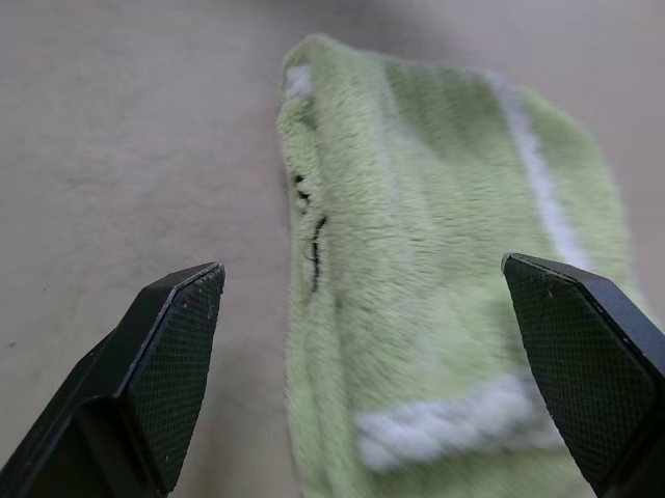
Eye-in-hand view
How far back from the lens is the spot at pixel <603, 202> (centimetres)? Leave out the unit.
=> 16.4
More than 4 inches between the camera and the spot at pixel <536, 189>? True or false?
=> true
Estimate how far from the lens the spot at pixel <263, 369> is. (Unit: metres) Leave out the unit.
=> 0.112
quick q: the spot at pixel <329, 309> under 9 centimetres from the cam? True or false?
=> false
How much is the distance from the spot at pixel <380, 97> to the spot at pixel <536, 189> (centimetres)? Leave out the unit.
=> 6.7
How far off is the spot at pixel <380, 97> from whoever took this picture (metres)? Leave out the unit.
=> 0.138
